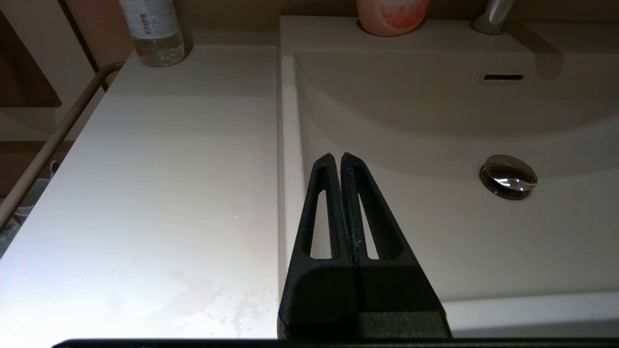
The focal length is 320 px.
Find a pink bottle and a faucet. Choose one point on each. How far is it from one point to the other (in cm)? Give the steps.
Pink bottle: at (390, 17), depth ≈ 40.7 cm
Faucet: at (489, 24), depth ≈ 44.5 cm
Difference across the image ≈ 15.3 cm
Depth difference = 44.5 - 40.7 = 3.8 cm
Distance = sqrt(difference across the image^2 + depth difference^2) = sqrt(15.3^2 + 3.8^2) = 15.8 cm
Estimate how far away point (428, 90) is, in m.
0.437
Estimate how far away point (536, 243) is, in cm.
36.2
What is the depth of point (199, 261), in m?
0.262
